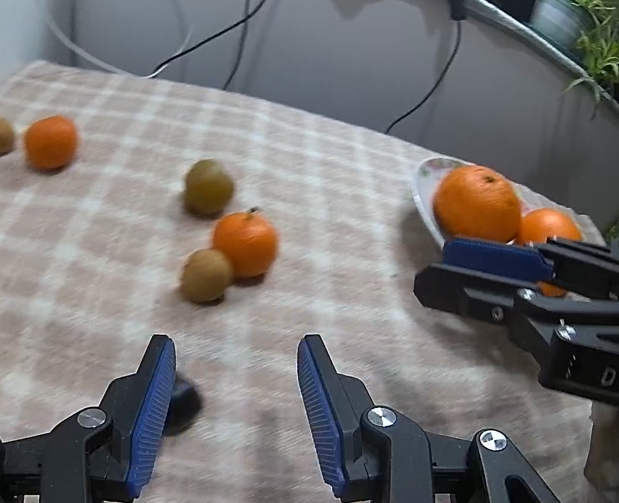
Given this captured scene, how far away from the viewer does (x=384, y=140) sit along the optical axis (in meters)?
0.389

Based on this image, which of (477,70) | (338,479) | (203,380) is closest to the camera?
(338,479)

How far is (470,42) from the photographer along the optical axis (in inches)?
17.97

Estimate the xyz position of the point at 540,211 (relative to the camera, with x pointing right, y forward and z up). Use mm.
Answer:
(193, 273, 31)

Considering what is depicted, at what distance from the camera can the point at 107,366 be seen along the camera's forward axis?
0.143 metres

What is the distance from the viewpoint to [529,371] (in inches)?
9.13

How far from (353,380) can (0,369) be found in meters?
0.145

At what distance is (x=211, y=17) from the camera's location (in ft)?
1.351

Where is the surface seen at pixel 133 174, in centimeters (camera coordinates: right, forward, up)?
(-11.5, 23.1, 5.2)

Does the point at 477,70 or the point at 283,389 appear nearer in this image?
the point at 283,389

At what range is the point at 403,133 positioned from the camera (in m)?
0.569

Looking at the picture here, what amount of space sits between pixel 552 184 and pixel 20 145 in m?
0.841

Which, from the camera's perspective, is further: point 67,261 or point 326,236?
point 326,236

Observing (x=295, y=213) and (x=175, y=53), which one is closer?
(x=295, y=213)

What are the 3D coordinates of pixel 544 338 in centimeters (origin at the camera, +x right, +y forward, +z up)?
(7.7, 10.5, -2.7)

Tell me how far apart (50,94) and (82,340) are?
24.9cm

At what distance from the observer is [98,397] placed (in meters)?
0.134

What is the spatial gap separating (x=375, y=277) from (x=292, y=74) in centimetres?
35.9

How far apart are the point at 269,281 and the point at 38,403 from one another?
135 millimetres

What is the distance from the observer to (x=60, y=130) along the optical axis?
0.650 ft

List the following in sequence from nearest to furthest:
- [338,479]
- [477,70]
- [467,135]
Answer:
[338,479] → [477,70] → [467,135]

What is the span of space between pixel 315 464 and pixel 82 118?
29.1 centimetres

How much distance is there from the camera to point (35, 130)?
18.9 centimetres
